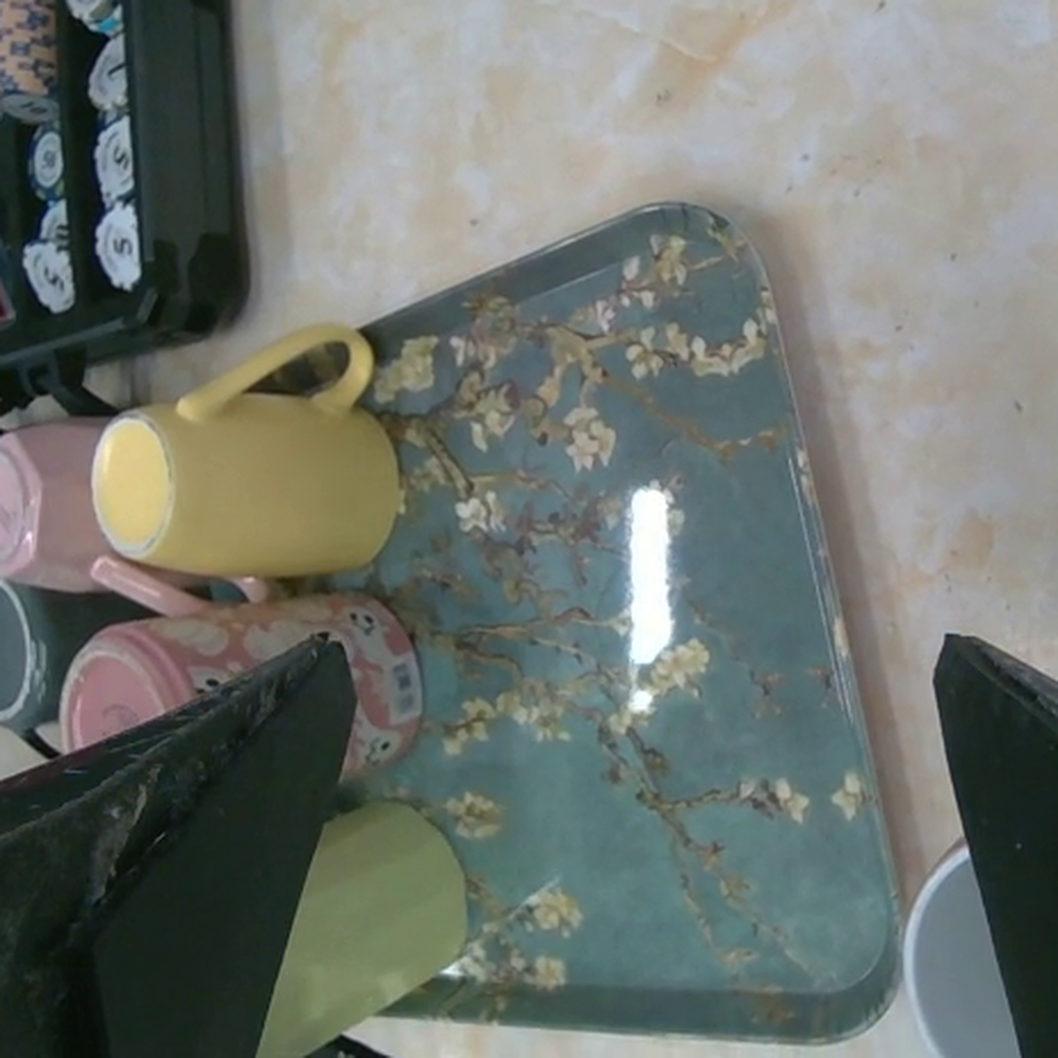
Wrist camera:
1. In the picture, is the tray located at [637, 774] further left or further right than the yellow mug located at [242, 479]?
Right
2. In this photo, which way must the tray located at [637, 774] travel vertically to reach the yellow mug located at [242, 479]: up or down?
Up
3. In this gripper camera view, is the yellow mug located at [242, 479] narrow enough to fit between fingers that open to 1.5 inches?
No
